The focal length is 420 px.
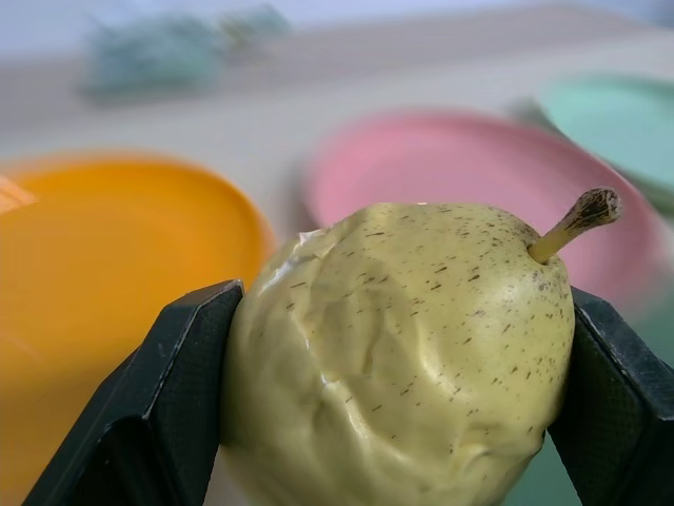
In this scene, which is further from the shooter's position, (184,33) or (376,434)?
(184,33)

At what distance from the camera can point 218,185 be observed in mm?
260

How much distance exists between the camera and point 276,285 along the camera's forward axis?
3.14 inches

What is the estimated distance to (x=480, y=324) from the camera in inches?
2.60

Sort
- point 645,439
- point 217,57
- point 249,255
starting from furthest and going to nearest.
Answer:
point 217,57 > point 249,255 > point 645,439

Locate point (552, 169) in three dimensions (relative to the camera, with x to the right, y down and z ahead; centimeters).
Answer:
(15.1, -6.0, 28.8)

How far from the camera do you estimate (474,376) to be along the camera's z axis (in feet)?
0.208

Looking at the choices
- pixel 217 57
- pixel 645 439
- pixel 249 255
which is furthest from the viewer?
pixel 217 57

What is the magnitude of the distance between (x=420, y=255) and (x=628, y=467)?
45 mm

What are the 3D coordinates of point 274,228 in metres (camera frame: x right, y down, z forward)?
(-0.037, -0.015, 0.245)

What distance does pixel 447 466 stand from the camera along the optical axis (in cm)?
6.2

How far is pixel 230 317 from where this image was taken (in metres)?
0.087

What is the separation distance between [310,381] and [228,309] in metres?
0.029

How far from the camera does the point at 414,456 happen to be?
2.42 inches

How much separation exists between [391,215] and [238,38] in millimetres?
457

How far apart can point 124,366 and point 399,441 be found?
44 mm

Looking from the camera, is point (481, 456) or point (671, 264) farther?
point (671, 264)

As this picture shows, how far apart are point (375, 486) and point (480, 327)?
2.9cm

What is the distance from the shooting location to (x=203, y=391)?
0.238ft

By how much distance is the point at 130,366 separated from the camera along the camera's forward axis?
2.50 inches

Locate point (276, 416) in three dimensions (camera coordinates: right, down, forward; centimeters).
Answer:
(-1.0, 2.6, 6.7)

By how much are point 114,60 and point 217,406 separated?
0.468m
